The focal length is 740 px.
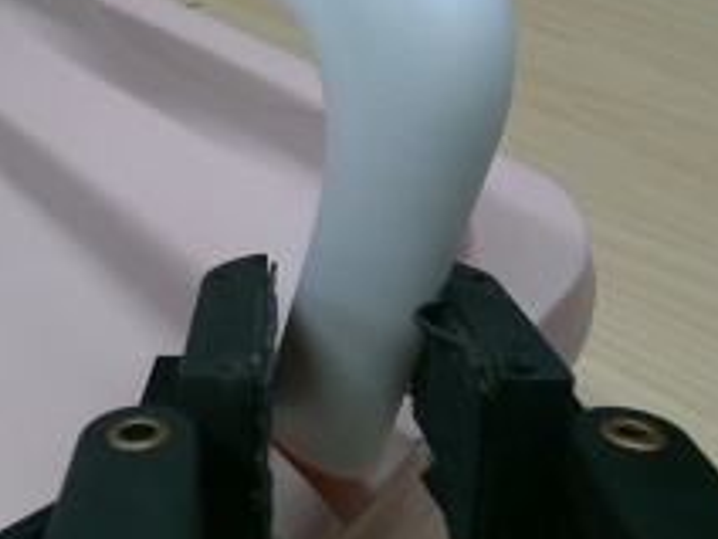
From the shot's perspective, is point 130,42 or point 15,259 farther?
point 130,42

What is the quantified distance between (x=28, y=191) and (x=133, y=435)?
0.12m

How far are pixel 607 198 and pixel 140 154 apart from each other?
25.2 centimetres

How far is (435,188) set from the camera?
0.08 meters

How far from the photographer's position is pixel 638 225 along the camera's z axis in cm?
34.7

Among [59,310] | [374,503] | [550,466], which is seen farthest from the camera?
[59,310]

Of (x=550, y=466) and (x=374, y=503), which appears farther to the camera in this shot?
(x=374, y=503)

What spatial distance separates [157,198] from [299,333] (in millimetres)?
80

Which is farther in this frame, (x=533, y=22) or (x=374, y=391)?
(x=533, y=22)

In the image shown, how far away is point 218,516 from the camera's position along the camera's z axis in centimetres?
7.1

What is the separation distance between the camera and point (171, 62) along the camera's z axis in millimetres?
197

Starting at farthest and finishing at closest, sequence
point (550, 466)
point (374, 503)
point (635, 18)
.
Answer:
point (635, 18) → point (374, 503) → point (550, 466)

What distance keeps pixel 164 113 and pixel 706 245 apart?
0.835 feet

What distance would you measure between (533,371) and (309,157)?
0.347 ft

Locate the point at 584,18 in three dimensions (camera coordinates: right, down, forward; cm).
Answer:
(13.6, -15.3, 46.6)

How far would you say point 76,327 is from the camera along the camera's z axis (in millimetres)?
124

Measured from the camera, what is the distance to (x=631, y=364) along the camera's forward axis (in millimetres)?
298

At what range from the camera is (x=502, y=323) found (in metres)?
0.08

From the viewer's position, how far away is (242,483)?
0.07m

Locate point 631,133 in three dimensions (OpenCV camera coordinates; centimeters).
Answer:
(13.7, -6.9, 39.0)

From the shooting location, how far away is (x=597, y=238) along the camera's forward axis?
0.34 m

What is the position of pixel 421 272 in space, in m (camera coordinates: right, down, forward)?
(0.007, 0.000, 0.085)

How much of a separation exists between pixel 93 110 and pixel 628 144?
28.8cm
